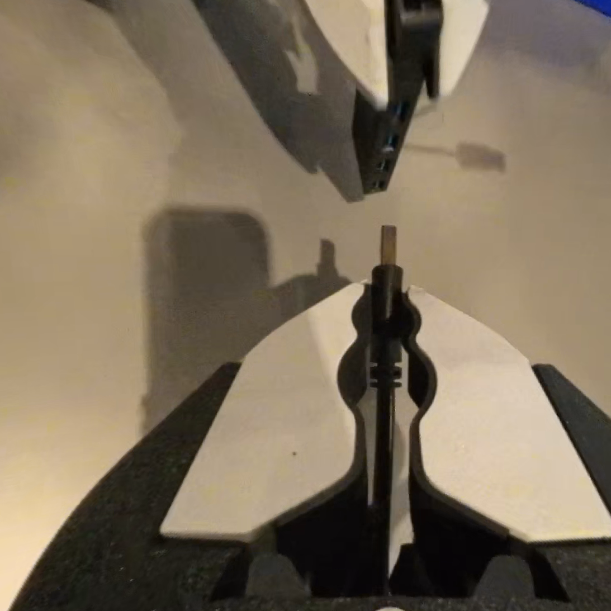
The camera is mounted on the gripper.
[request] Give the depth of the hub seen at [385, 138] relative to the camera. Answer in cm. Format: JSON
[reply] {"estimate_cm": 14.3}
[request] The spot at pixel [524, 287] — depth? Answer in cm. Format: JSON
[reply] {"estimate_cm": 27.1}
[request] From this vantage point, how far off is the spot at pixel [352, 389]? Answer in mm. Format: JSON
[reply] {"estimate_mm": 97}
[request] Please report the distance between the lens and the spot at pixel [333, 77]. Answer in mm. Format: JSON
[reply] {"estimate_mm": 251}
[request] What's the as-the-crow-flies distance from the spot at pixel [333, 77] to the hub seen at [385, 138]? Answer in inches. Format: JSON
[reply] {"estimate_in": 5.1}
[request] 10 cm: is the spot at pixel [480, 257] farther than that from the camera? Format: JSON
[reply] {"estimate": true}
